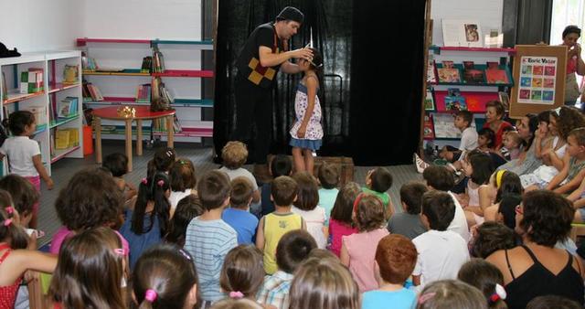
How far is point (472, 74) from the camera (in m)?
8.48
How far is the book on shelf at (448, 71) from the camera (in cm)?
849.2
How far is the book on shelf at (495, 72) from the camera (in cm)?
848.4
